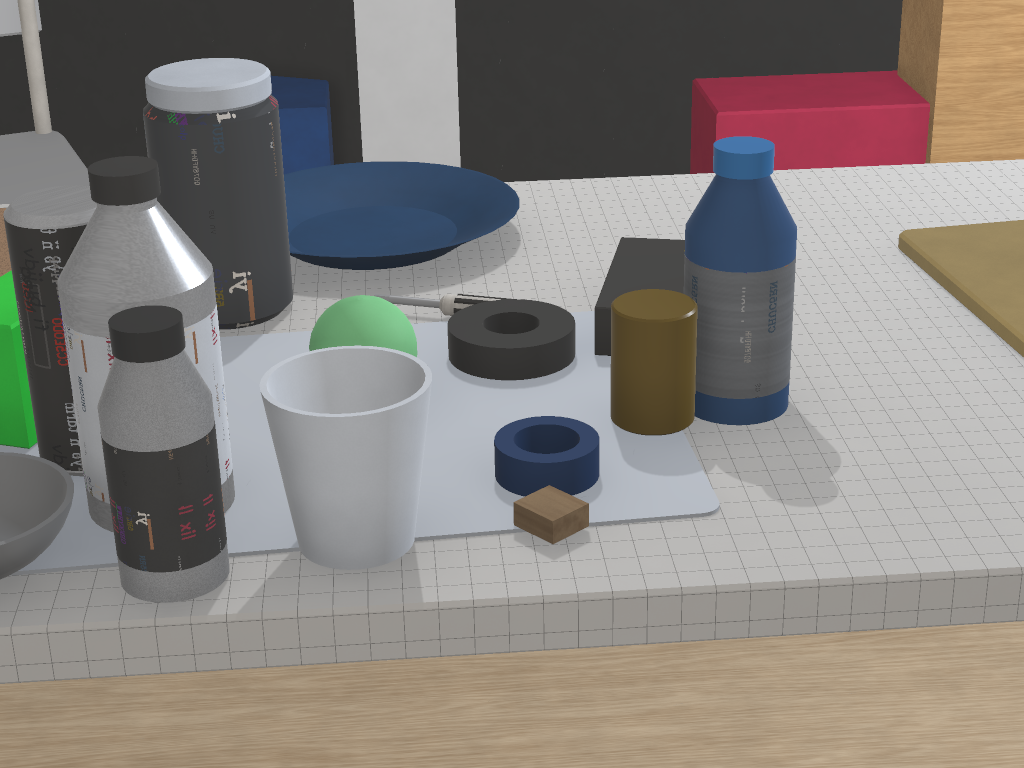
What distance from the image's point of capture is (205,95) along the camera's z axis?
952 mm

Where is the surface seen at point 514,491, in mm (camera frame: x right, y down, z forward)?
(1, 51, 816)

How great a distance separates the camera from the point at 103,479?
78.0 cm

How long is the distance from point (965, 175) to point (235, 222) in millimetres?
559

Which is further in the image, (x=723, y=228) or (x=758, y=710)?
(x=758, y=710)

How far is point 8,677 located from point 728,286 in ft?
1.261

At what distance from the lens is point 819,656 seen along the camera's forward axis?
2.301 metres

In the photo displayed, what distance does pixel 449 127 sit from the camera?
11.163ft

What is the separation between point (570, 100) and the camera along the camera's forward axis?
140.69 inches

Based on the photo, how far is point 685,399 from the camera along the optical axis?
86.7 cm

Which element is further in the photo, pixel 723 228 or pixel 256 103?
pixel 256 103

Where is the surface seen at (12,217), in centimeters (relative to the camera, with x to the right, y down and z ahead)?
(-23.0, -7.7, 79.3)

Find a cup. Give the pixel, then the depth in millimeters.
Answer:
[351,454], 723 millimeters

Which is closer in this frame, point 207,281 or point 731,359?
point 207,281

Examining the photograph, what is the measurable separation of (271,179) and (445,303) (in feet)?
0.405

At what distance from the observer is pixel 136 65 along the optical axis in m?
3.932

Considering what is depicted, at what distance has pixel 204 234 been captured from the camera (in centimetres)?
98.3

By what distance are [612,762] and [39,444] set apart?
4.512 ft
